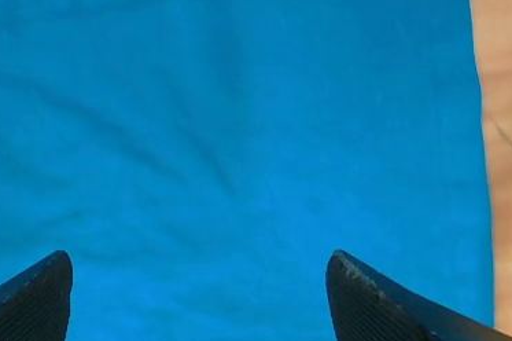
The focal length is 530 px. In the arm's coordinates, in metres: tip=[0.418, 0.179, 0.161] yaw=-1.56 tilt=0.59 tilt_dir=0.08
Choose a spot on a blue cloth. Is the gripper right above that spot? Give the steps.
Blue cloth: pixel (196, 79)
Going straight down, the gripper lands at: (215, 159)
Offset right in the picture ≈ -0.010 m
Offset up in the picture ≈ 0.042 m
Picture right, in the arm's axes = (cos(yaw), sin(yaw)) = (cos(-1.56), sin(-1.56)) = (0.011, -1.000)
Picture up, in the arm's axes = (-sin(yaw), cos(yaw)) = (1.000, 0.011)
Move = offset right × picture right + offset up × picture up = -0.010 × (0.011, -1.000) + 0.042 × (1.000, 0.011) = (0.042, 0.010) m
Target = tip + move = (0.418, 0.179) + (0.042, 0.010) = (0.460, 0.189) m
Length of the move = √(0.042² + 0.010²) = 0.043 m
Lined up (within 0.02 m)? 0.043 ≥ 0.02, so no
